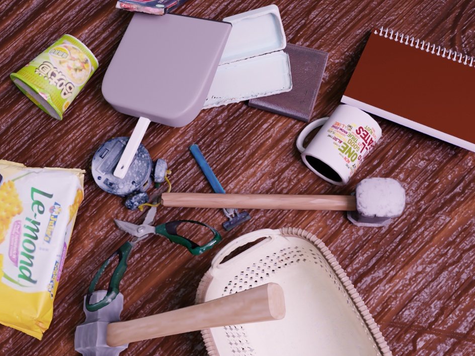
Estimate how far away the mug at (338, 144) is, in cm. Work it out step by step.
Edge pixels: (361, 110), (314, 173)
Real size across the view ≈ 11.4 cm
Size in pixels = √((361 - 314)² + (173 - 110)²) = 79 px
Focal length ≈ 460 px
Distance from the camera = focal length × real size / size in pixels = 460 × 11.4 / 79 = 66.4 cm
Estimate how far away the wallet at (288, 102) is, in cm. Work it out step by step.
Edge pixels: (296, 45), (278, 114)
Real size across the view ≈ 11.1 cm
Size in pixels = √((296 - 278)² + (114 - 45)²) = 71 px
Distance from the camera = focal length × real size / size in pixels = 460 × 11.1 / 71 = 71.9 cm
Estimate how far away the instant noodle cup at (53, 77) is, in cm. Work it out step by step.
Edge pixels: (83, 43), (31, 101)
Real size across the view ≈ 12.2 cm
Size in pixels = √((83 - 31)² + (101 - 43)²) = 78 px
Distance from the camera = focal length × real size / size in pixels = 460 × 12.2 / 78 = 71.9 cm
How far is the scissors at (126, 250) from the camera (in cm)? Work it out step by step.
Edge pixels: (85, 306), (219, 233)
Real size across the view ≈ 20.4 cm
Size in pixels = √((219 - 85)² + (306 - 233)²) = 153 px
Distance from the camera = focal length × real size / size in pixels = 460 × 20.4 / 153 = 61.3 cm
